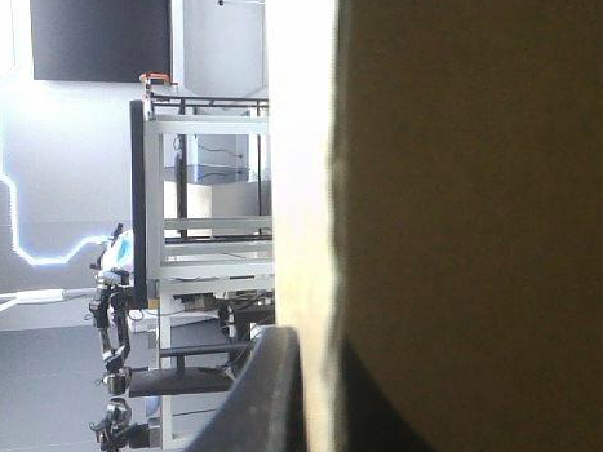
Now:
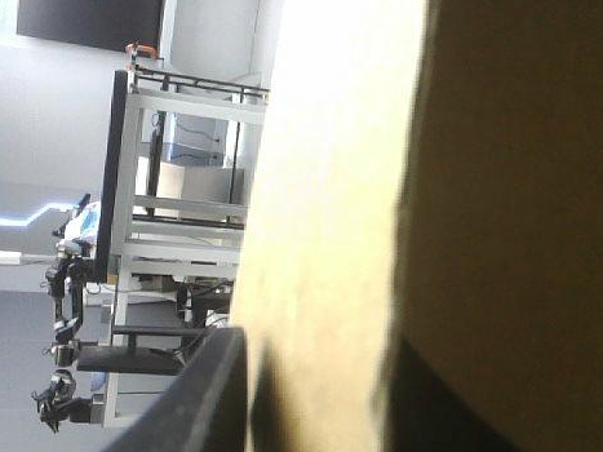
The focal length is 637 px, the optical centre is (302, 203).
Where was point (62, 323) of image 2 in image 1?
[110, 352]
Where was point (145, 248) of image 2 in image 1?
[182, 270]
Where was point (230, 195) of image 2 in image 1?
[259, 208]
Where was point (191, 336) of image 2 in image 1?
[238, 350]
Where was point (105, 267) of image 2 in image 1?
[144, 293]
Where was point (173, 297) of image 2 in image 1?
[216, 314]
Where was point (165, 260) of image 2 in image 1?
[204, 279]
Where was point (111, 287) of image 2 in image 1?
[154, 312]
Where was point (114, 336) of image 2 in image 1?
[162, 359]
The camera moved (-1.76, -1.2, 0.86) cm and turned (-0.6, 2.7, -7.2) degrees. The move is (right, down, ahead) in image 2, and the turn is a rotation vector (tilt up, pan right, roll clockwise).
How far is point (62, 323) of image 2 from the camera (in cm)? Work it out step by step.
In image 1: (110, 352)
Lens distortion: small
With the camera's turn undone = (110, 352) rotated by (0.6, -2.7, 7.2) degrees = (60, 320)
Shift in y = 320 - 323 = -3 px, too small to triangulate
Estimated depth ≈ 339.7 cm
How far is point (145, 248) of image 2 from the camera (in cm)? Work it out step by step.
In image 1: (182, 270)
Lens distortion: small
With the camera's turn undone = (182, 270) rotated by (0.6, -2.7, 7.2) degrees = (144, 246)
Shift in y = 246 - 248 = -2 px, too small to triangulate
Estimated depth ≈ 351.4 cm
